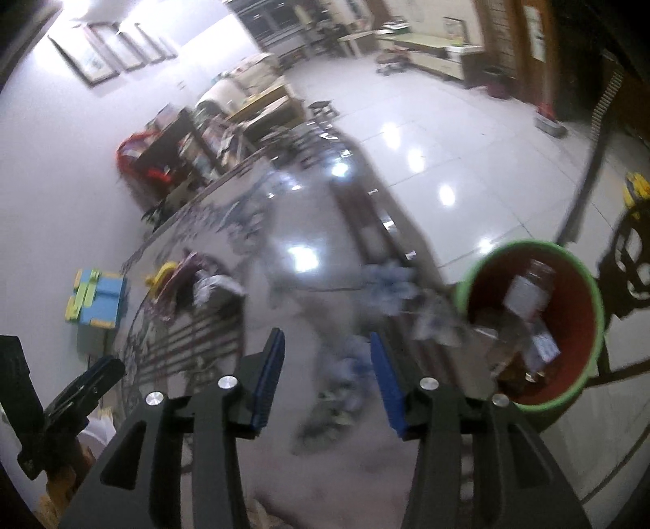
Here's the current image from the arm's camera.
**Report the depth value at the peel at column 161, row 275. [inches]**
About 16.3 inches.

**Estimate how far from the lens the bottle at column 528, row 289 is. [inches]**
About 10.7 inches.

**How much farther than pixel column 300, row 358 is pixel column 291, row 169 from the camera? [inches]**
About 7.5 inches.

**How much is the distance from the bottle at column 528, row 289 to the peel at column 161, row 275? [inches]**
About 24.9 inches.

**Of pixel column 387, row 129 and pixel column 321, row 115, which has the smaller depth?**
Pixel column 387, row 129.

